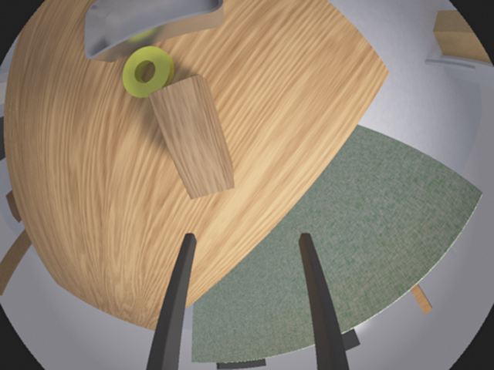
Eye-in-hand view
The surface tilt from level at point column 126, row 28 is 0 degrees.
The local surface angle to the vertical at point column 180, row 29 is 0 degrees.
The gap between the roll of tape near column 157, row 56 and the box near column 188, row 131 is 1.3 centimeters.
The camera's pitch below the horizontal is 60 degrees.
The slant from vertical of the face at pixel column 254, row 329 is 0 degrees.
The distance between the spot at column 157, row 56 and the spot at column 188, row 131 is 12.4 centimeters.
